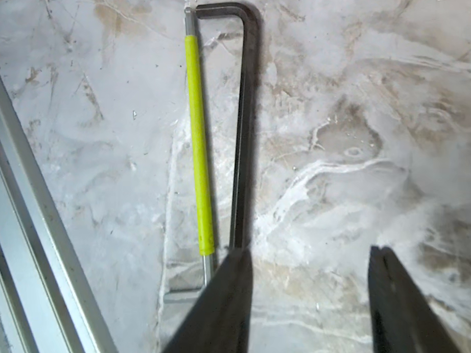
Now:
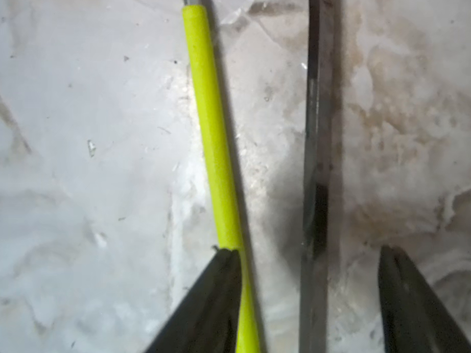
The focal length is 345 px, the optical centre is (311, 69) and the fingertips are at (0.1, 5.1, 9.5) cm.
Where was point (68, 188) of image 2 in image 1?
[119, 138]
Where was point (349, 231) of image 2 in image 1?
[263, 153]
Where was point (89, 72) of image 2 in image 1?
[138, 74]
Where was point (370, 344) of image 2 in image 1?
[273, 220]
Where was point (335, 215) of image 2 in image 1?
[256, 144]
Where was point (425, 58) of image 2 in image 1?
[302, 56]
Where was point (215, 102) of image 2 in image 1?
[197, 84]
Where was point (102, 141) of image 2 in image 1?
[140, 110]
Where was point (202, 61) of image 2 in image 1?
[193, 64]
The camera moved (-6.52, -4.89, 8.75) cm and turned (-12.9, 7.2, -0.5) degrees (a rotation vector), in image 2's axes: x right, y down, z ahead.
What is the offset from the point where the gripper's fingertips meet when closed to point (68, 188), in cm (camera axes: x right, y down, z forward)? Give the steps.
Match in image 1: (119, 138)
Lens distortion: small
Corrected for the turn = (119, 138) rotated by (12.9, -7.2, 0.5) degrees = (62, 60)
Parallax in y = 60 - 188 = -128 px
Pixels from centre = 60 - 69 = -9 px
Depth = (focal length · move down - pixels from centre · move ahead) / parallax = (345 · (-4.89) - (-9) · 8.75) / (-128) = (-1687.05 - (-78.75)) / (-128) = -1608.3 / (-128) = 12.6 cm
Right of the camera ≈ -8.9 cm
Down from the camera ≈ 4.1 cm
From the fingertips = (right, down, depth) - fingertips = (-8.9, 4.1, 12.6) - (0.1, 5.1, 9.5) = (-9.0, -1.0, 3.1) cm
Between the fingers? no
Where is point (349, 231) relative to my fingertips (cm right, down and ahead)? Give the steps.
Match in image 1: (263, 153)
Lens distortion: small
Corrected for the turn = (263, 153) rotated by (12.9, -7.2, 0.5) degrees = (219, 74)
Parallax in y = 74 - 231 = -157 px
Pixels from centre = 74 - 69 = 5 px
Depth = (focal length · move down - pixels from centre · move ahead) / parallax = (345 · (-4.89) - 5 · 8.75) / (-157) = (-1687.05 - 43.75) / (-157) = -1730.8 / (-157) = 11.0 cm
Right of the camera ≈ 1.2 cm
Down from the camera ≈ 4.8 cm
From the fingertips = (right, down, depth) - fingertips = (1.2, 4.8, 11.0) - (0.1, 5.1, 9.5) = (1.1, -0.3, 1.5) cm
Between the fingers? maybe
